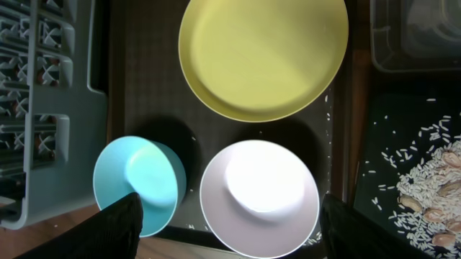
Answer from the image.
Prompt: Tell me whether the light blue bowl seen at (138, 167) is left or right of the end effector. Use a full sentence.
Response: Compared with the jaws, the light blue bowl seen at (138, 167) is off to the left.

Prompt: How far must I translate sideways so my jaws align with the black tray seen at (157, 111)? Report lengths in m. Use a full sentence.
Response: I need to move sideways to line up with the black tray seen at (157, 111), and the move is 0.097 m to the left.

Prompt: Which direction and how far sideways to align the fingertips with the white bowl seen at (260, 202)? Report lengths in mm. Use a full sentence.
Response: Centering the tool tip on the white bowl seen at (260, 202) calls for a sideways translation of 36 mm to the right.

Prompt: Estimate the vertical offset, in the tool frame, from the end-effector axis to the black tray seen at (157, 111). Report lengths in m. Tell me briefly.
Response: Go 0.038 m down.

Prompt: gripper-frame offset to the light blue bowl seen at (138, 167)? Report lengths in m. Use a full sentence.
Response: Move the gripper 0.125 m to the left, 0.111 m down and 0.196 m forward.

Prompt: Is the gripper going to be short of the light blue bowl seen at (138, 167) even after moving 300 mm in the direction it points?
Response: nope

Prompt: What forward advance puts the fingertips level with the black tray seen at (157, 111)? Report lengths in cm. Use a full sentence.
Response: The remaining forward travel before the fingers are even with the black tray seen at (157, 111) is 22.1 cm.

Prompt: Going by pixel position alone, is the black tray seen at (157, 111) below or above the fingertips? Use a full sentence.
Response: In the photo, the black tray seen at (157, 111) is above the fingertips.

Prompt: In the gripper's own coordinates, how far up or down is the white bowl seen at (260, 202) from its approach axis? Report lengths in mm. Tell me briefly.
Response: It's 121 mm down.

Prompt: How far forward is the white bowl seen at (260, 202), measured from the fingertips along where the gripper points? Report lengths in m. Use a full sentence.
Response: The forward distance from the fingertips along the gripper's pointing direction to the white bowl seen at (260, 202) is 0.140 m.

